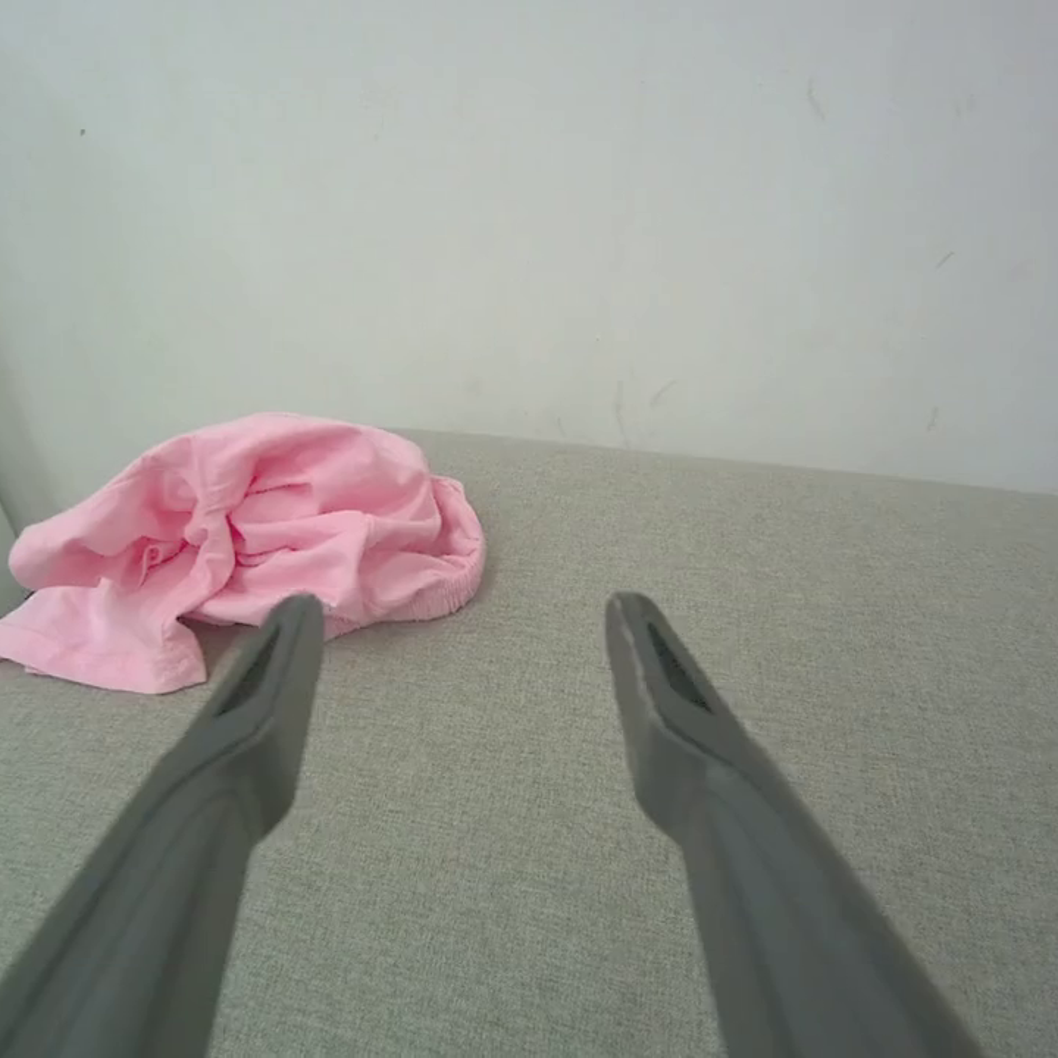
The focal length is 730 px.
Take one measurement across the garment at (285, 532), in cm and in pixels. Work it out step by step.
True span ≈ 23.7 cm
Edges: (14, 608), (458, 485)
Span in pixels = √((458 − 14)² + (608 − 485)²) = 461 px
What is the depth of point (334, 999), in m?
0.216
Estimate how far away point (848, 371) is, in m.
0.597
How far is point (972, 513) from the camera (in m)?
0.417
